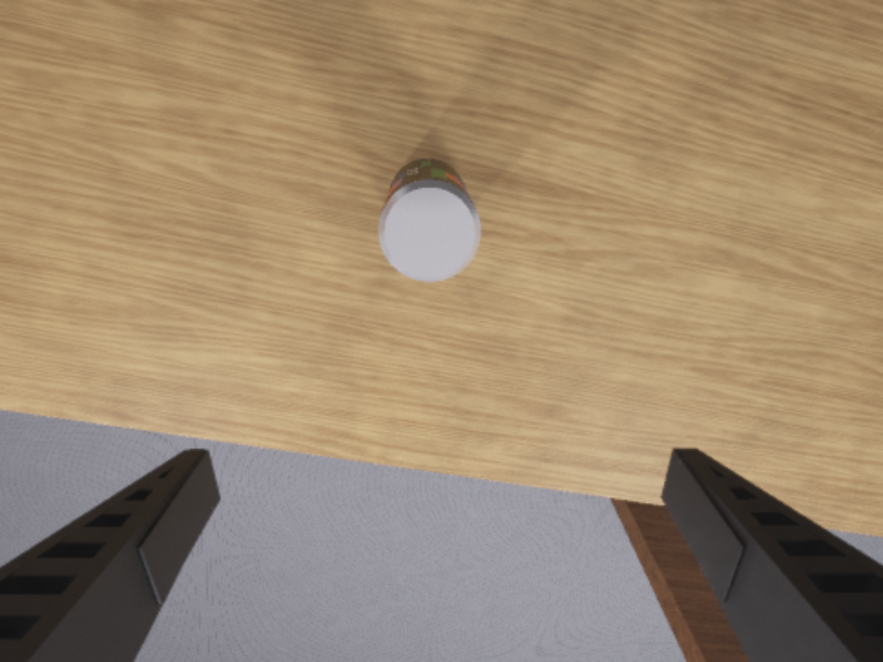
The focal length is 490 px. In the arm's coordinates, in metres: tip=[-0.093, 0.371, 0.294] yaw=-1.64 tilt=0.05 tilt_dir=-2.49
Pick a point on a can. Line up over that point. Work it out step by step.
Can: pixel (429, 221)
Where the gripper would land: (428, 237)
Gap right in the image ~ 0.001 m
Gap up in the image ~ 0.010 m
Image right, in the arm's axes = (cos(yaw), sin(yaw)) = (cos(-1.64), sin(-1.64)) = (-0.069, -0.998)
Image up, in the arm's axes = (-sin(yaw), cos(yaw)) = (0.998, -0.069)
Move = gap right * image right + gap up * image up = 0.001 * (-0.069, -0.998) + 0.010 * (0.998, -0.069) = (0.010, -0.002) m
Target = tip + move = (-0.093, 0.371) + (0.010, -0.002) = (-0.083, 0.369) m
Distance to move = sqrt(0.010**2 + (-0.002)**2) = 0.010 m
Lined up already (within 0.02 m)? 0.010 < 0.02, so yes
